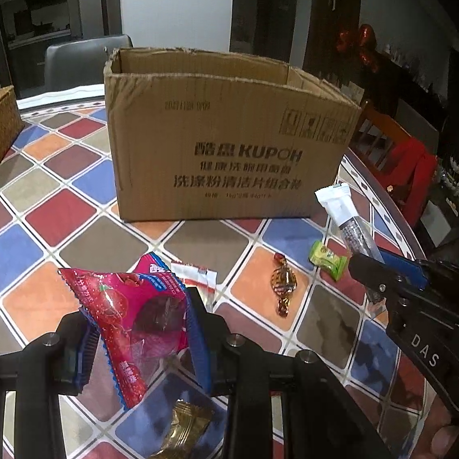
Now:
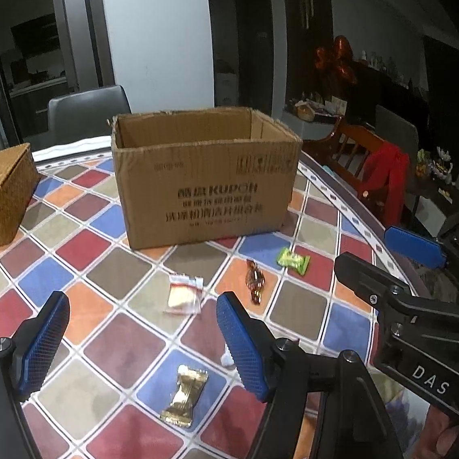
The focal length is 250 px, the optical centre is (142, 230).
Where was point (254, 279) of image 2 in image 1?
[284, 282]
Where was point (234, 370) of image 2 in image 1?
hidden
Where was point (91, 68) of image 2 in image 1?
[98, 18]
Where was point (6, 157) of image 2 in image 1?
out of view
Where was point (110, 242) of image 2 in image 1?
[96, 209]
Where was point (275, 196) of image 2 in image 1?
[318, 174]
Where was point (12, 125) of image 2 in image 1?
[8, 77]
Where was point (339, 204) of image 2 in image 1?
[370, 195]
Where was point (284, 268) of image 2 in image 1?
[317, 268]
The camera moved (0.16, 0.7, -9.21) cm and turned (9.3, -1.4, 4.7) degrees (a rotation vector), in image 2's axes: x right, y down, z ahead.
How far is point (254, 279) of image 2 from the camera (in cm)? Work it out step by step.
In image 1: (284, 282)
Lens distortion: too large to triangulate
Depth ≈ 27.0 cm
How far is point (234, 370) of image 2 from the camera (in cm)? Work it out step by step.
In image 1: hidden, so can't triangulate
Depth ≈ 21.0 cm
